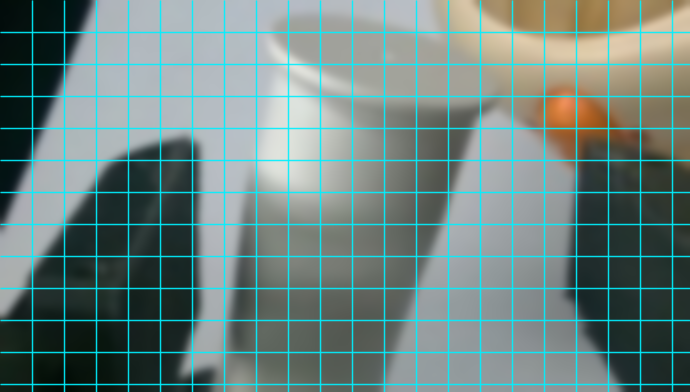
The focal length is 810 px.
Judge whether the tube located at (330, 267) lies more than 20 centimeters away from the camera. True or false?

False.

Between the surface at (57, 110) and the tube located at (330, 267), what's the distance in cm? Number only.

43.5

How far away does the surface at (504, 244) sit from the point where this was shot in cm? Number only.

26.1

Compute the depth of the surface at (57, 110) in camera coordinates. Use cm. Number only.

48.8

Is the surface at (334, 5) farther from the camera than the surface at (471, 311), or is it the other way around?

surface at (334, 5)

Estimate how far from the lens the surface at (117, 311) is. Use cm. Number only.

7.0

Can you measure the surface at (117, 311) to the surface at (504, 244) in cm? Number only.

20.4

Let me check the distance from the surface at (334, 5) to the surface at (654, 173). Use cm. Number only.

28.2

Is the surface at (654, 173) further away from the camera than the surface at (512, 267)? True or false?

False.

